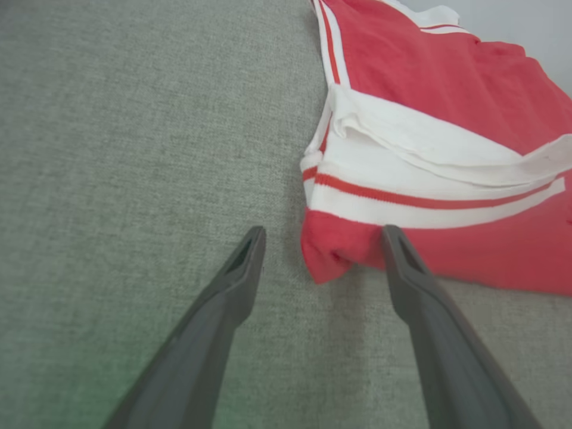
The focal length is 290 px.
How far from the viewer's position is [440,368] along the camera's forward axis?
57 mm

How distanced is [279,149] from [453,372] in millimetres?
107

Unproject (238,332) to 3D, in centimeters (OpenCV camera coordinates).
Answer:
(-1.6, 3.9, 9.7)

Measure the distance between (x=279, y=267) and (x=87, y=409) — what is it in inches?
2.71

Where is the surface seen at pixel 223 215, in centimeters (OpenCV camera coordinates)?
(-2.3, 0.1, 11.2)

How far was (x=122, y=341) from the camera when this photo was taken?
89mm

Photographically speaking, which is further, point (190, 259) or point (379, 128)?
point (379, 128)

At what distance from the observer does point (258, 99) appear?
0.475ft

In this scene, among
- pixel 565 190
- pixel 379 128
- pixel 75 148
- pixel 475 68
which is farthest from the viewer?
pixel 475 68

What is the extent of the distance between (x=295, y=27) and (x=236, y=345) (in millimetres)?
194

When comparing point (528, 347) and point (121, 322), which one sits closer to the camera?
point (121, 322)

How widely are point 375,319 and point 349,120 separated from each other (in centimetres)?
9.0

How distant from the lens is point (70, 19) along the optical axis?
0.459 ft

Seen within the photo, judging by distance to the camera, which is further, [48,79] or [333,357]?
[48,79]

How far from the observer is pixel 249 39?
169 millimetres

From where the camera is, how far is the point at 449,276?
4.94 inches

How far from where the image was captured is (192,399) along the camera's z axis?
0.196ft

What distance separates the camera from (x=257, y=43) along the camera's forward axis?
6.62 inches

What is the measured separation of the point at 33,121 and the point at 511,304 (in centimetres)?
22.0

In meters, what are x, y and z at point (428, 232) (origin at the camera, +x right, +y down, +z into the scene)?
(0.063, 0.008, 0.119)

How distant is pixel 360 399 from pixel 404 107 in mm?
142

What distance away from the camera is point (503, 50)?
248 millimetres

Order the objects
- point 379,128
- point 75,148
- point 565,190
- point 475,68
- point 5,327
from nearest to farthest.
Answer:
1. point 5,327
2. point 75,148
3. point 379,128
4. point 565,190
5. point 475,68
